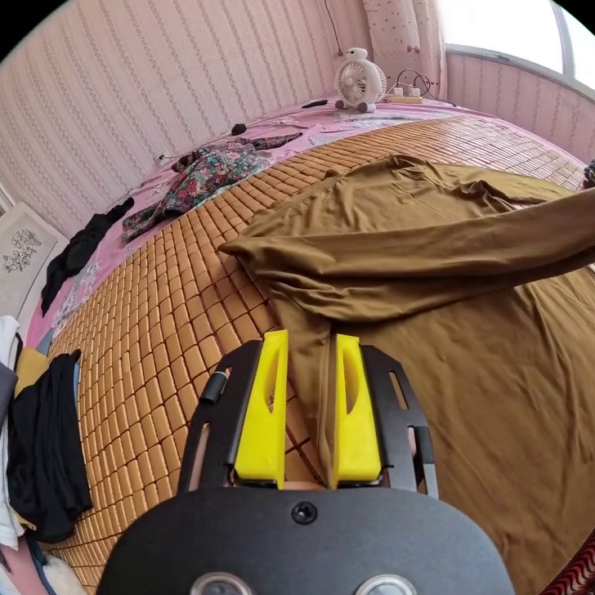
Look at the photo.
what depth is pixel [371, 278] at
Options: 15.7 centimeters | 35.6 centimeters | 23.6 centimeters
23.6 centimeters
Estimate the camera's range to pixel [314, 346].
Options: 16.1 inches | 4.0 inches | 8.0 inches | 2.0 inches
8.0 inches
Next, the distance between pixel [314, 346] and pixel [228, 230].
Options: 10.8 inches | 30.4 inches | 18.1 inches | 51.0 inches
10.8 inches
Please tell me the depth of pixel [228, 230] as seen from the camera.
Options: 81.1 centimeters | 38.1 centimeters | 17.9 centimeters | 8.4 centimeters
38.1 centimeters
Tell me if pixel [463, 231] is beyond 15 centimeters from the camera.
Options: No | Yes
Yes
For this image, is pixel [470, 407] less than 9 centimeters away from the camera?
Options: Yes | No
No
